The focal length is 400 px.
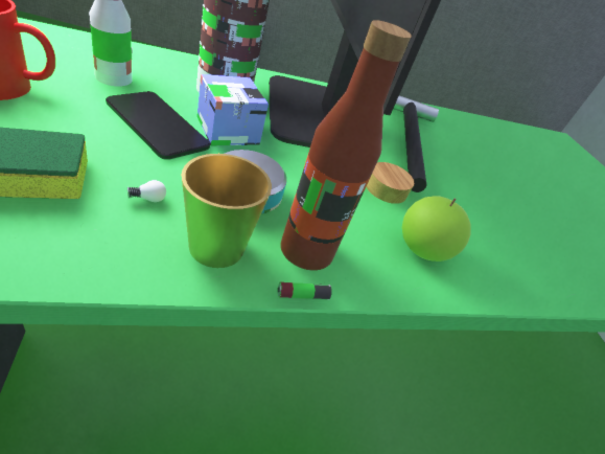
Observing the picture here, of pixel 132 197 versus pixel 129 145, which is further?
pixel 129 145

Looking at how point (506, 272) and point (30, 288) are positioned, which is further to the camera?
point (506, 272)

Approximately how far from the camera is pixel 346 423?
1.266 meters

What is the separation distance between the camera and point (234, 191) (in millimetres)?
388

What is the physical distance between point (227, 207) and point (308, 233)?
0.302ft

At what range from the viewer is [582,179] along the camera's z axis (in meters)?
0.773

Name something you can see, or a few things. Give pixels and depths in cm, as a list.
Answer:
- cylinder [390, 183]: 52.6 cm
- mug [6, 50]: 45.5 cm
- bottle [111, 36]: 52.4 cm
- monitor [356, 13]: 51.6 cm

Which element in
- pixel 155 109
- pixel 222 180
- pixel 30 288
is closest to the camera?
pixel 30 288

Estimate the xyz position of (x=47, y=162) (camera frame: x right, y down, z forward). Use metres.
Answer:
(-0.237, -0.060, 0.375)

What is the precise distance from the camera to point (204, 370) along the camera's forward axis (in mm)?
1275

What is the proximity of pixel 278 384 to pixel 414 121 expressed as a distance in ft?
3.179

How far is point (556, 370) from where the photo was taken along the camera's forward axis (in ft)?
5.398

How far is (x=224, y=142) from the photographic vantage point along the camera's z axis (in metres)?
0.529

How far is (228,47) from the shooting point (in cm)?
55.6

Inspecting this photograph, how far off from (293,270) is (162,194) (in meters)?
0.156

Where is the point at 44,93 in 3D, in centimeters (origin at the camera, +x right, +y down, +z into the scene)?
(-32.9, -17.0, 51.3)

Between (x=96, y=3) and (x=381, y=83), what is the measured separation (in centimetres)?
42.5

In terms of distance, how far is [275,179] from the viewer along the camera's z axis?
0.447m
